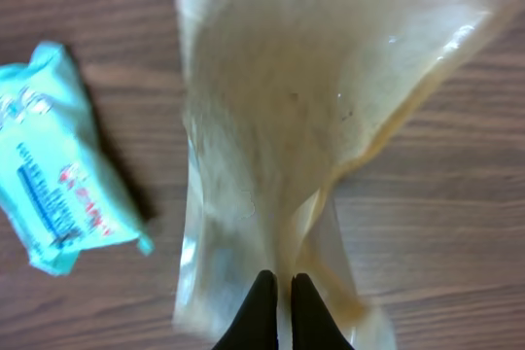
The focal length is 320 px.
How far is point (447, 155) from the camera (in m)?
0.193
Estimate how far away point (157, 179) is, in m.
0.196
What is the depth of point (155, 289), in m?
0.231
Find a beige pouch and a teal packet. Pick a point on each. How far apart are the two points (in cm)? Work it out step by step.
Beige pouch: pixel (311, 72), depth ≈ 16.4 cm
Teal packet: pixel (52, 181), depth ≈ 16.5 cm
Gap in the image plane ≈ 14.8 cm
Depth gap = 16.5 - 16.4 = 0.1 cm
Total distance = √(gap in the image plane² + depth gap²) = √(14.8² + 0.1²) = 14.8 cm
